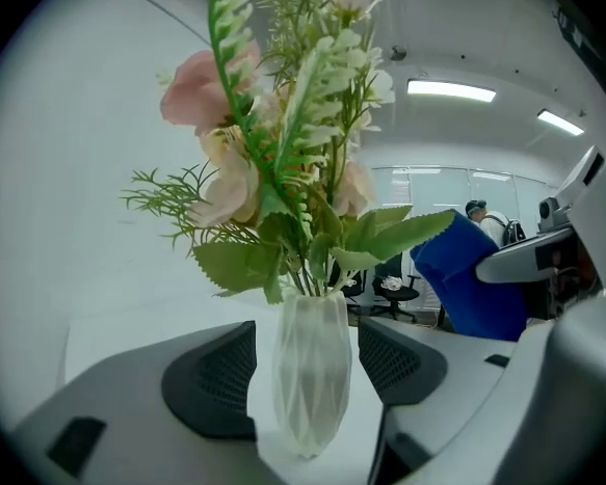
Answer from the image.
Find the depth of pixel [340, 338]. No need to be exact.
The camera is 0.09 meters from pixel [340, 338].

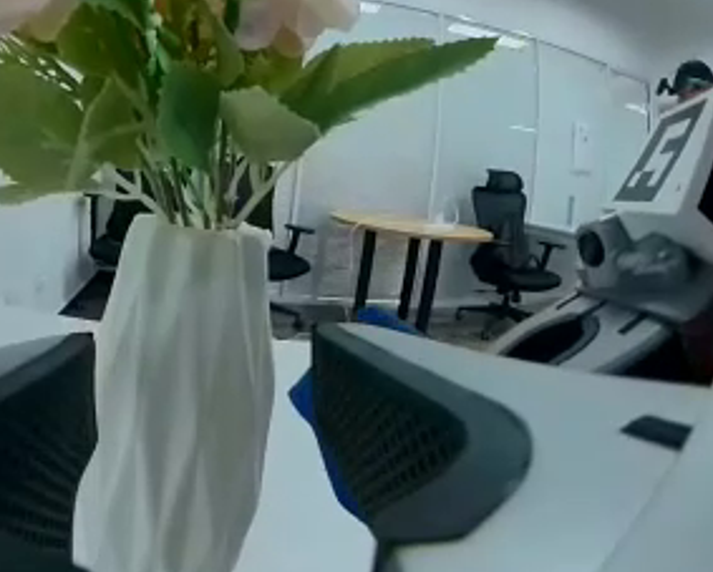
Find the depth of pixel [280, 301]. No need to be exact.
The camera is 2.89 meters from pixel [280, 301].

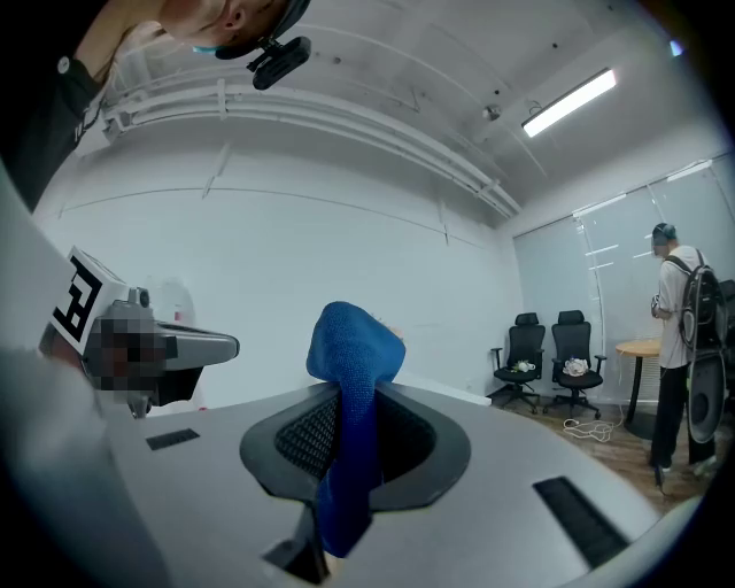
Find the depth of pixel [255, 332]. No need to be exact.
The camera is 1.01 meters from pixel [255, 332].

